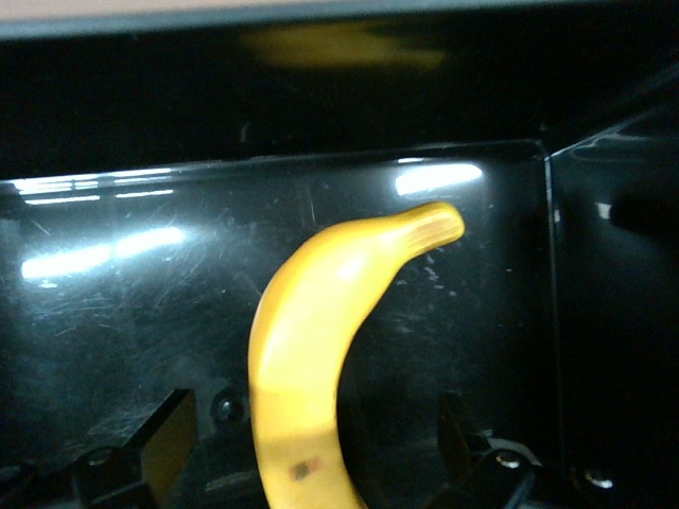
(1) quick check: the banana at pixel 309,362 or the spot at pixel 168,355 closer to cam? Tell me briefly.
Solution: Looks like the banana at pixel 309,362.
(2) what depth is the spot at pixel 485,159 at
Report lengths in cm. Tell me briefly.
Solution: Roughly 18.1 centimeters.
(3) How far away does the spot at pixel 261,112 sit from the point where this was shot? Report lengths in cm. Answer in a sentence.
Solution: I'd estimate 12.9 centimeters.
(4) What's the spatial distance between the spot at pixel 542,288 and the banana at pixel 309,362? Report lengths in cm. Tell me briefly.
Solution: Roughly 11.1 centimeters.
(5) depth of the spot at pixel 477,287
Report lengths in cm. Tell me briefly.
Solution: 18.3 centimeters or so.
